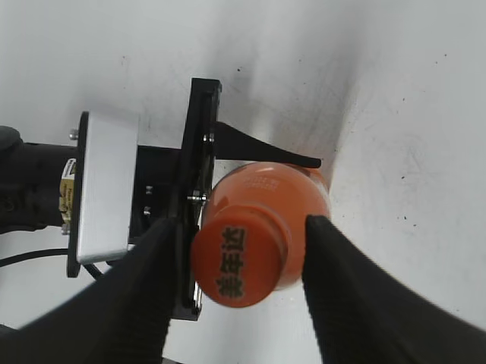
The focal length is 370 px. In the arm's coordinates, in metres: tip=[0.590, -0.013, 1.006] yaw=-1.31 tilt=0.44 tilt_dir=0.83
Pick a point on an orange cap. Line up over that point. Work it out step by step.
Orange cap: at (237, 255)
Where the gripper would land: (241, 246)
Offset right in the image ≈ 0.000 m
Offset up in the image ≈ -0.001 m
Image right, in the arm's axes = (cos(yaw), sin(yaw)) = (cos(-1.31), sin(-1.31)) = (0.258, -0.966)
Image up, in the arm's axes = (-sin(yaw), cos(yaw)) = (0.966, 0.258)
Move = offset right × image right + offset up × image up = 0.000 × (0.258, -0.966) + (-0.001) × (0.966, 0.258) = (-0.001, 0.000) m
Goal = tip + move = (0.590, -0.013) + (-0.001, 0.000) = (0.589, -0.013) m
Length of the move = √((-0.001)² + 0.000²) = 0.001 m
Lined up before moving (within 0.02 m)? 0.001 < 0.02, so yes
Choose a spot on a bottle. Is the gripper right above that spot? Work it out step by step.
Bottle: at (248, 246)
Where the gripper would land: (241, 246)
Offset right in the image ≈ 0.004 m
Offset up in the image ≈ 0.002 m
Image right, in the arm's axes = (cos(yaw), sin(yaw)) = (cos(-1.31), sin(-1.31)) = (0.258, -0.966)
Image up, in the arm's axes = (-sin(yaw), cos(yaw)) = (0.966, 0.258)
Move = offset right × image right + offset up × image up = 0.004 × (0.258, -0.966) + 0.002 × (0.966, 0.258) = (0.003, -0.003) m
Goal = tip + move = (0.590, -0.013) + (0.003, -0.003) = (0.593, -0.016) m
Length of the move = √(0.003² + (-0.003)²) = 0.004 m
Lined up (within 0.02 m)? 0.004 < 0.02, so yes
